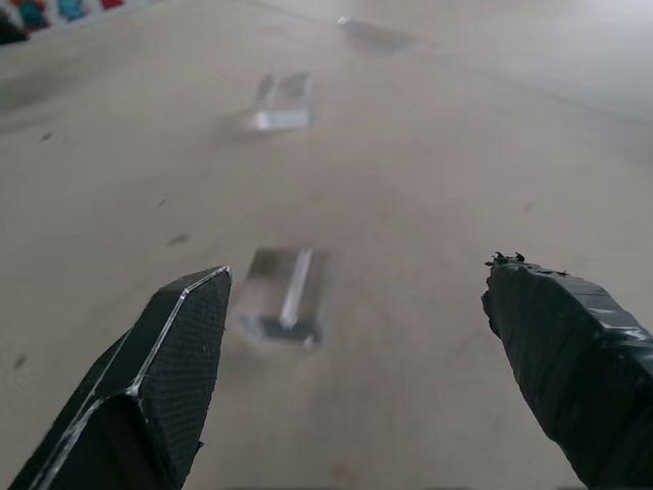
Q1. What distance is there between the surface at <375, 310> and the surface at <538, 282>? No need to be exact.
A1. About 3 in.

Q2. Relative to the camera, is the surface at <538, 282> farther off than the surface at <274, 365>? Write 1 for yes and 0 for no.
A2. 0

Q3. Say whether the surface at <522, 305> is located less than 6.1 in from the camera that shot this. Write 1 for yes and 0 for no.
A3. 1

Q4. depth of the surface at <159, 297>
No need to be exact.
A4. About 3 in.

Q5. Determine the distance from the surface at <159, 297> to the surface at <522, 305>. No need to be exact.
A5. About 3 in.

Q6. I need to know: is the surface at <375, 310> over 3 in from the camera? Write 1 for yes and 0 for no.
A6. 1

Q7. The surface at <548, 296> is how far from the surface at <274, 365>? No need to be exact.
A7. About 3 in.

